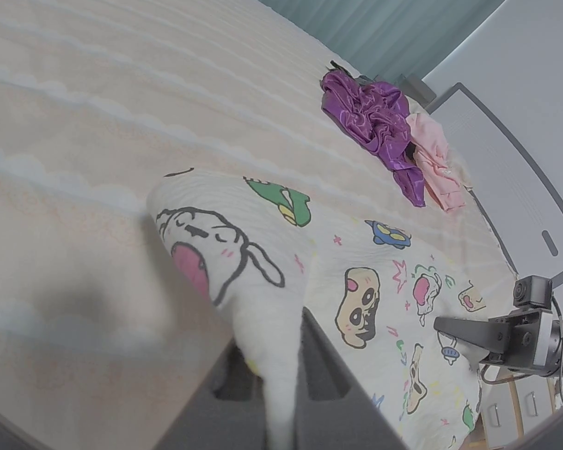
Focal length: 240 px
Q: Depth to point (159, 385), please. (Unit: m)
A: 0.095 metres
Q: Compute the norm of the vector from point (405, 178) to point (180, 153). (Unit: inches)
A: 16.7 inches
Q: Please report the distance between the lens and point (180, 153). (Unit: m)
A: 0.166 metres
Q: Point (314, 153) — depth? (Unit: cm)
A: 28.6 centimetres
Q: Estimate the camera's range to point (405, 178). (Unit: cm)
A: 43.9 centimetres
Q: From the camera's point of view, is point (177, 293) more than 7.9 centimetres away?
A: yes
